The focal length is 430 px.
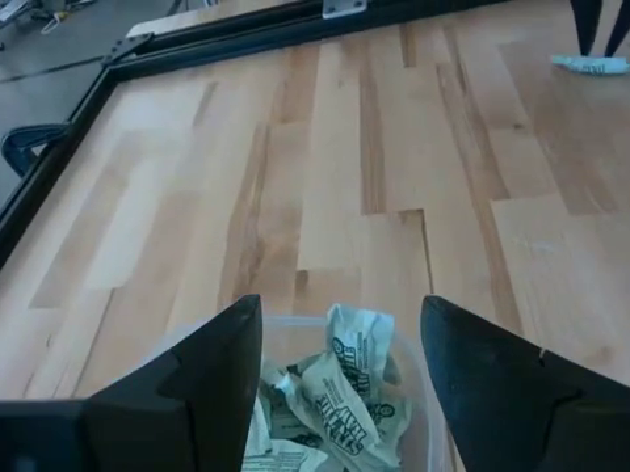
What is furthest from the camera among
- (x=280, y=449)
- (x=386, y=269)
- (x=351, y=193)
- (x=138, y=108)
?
(x=138, y=108)

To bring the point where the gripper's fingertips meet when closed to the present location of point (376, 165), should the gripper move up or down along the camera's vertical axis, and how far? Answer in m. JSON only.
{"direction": "up", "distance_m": 0.075}

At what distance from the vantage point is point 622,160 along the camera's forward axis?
0.284 m

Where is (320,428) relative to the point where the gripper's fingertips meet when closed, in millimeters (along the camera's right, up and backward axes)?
(-5, -62, -70)

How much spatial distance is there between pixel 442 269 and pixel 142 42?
20.09 inches

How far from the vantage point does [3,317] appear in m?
0.323

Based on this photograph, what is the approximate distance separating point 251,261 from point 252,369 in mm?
215

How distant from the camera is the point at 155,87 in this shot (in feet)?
1.667

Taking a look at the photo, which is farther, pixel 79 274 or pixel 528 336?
pixel 79 274

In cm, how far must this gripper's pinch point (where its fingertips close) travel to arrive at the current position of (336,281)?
16.7

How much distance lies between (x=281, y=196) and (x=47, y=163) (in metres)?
0.266

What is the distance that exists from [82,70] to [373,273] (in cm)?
322.0

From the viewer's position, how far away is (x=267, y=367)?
0.695 ft

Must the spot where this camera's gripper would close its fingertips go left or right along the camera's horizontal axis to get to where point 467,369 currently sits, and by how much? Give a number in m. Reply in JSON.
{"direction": "right", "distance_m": 0.022}

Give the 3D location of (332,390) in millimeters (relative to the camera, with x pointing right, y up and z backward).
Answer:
(8, -68, -188)

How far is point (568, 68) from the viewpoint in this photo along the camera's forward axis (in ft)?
1.162

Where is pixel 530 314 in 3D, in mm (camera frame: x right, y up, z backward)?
(118, -43, -233)

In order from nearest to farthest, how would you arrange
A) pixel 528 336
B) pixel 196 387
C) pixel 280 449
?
pixel 196 387, pixel 280 449, pixel 528 336

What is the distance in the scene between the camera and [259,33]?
501 mm

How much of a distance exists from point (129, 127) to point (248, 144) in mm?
163

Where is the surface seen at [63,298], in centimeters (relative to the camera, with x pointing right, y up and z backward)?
(-19.5, -4.8, -32.2)

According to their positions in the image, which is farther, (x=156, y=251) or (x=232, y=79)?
(x=232, y=79)

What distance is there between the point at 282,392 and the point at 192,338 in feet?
0.401

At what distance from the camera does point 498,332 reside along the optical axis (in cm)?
8.4

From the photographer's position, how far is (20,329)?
31.1 centimetres

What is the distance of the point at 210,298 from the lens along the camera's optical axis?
29.0 centimetres

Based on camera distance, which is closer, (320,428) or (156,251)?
(320,428)
